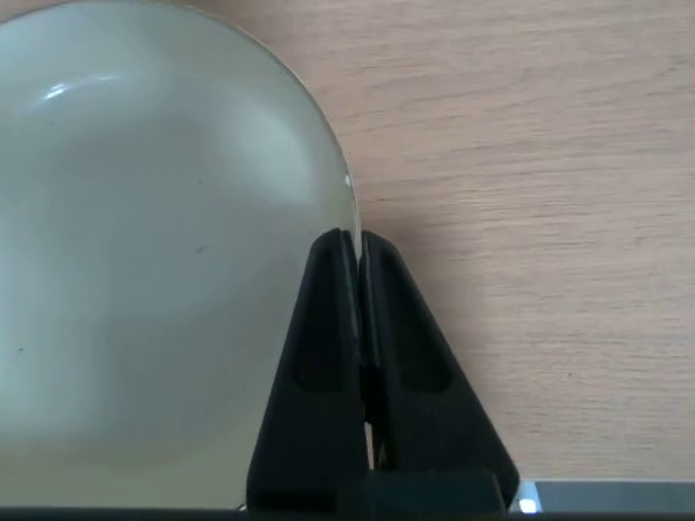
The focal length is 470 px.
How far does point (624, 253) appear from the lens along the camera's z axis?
143 mm

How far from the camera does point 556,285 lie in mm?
142

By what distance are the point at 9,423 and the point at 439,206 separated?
0.507 feet

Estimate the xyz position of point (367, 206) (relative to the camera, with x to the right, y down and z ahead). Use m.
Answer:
(0.006, -0.017, 0.151)

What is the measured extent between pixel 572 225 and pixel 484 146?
0.118 feet

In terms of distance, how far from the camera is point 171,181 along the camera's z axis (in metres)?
0.150

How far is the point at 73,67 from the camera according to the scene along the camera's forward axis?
145mm

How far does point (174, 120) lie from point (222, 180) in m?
0.025

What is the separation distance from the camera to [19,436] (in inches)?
5.75

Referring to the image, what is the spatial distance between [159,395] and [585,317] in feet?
0.431

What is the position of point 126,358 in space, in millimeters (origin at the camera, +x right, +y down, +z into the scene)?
(-72, 32, 150)

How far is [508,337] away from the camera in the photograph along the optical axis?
0.457 ft

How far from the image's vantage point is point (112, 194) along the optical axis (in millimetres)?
152

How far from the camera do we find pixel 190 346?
15.0 centimetres

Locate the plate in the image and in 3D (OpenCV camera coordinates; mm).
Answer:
(89, 275), at (-86, 5, 152)
